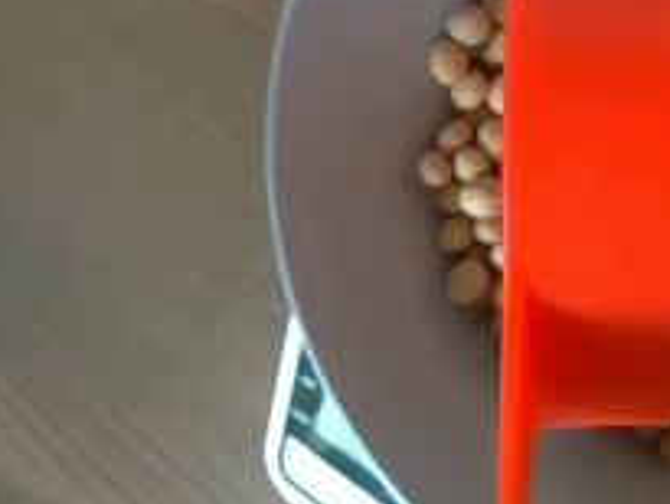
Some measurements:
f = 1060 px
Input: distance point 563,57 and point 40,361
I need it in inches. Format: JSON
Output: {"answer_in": 11.3}
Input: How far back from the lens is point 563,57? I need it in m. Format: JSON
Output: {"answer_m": 0.087}
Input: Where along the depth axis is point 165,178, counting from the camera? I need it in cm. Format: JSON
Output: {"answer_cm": 29.7}
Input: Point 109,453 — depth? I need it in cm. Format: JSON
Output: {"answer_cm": 33.4}
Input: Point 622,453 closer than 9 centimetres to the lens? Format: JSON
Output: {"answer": false}
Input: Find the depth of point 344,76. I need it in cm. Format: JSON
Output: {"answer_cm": 15.8}
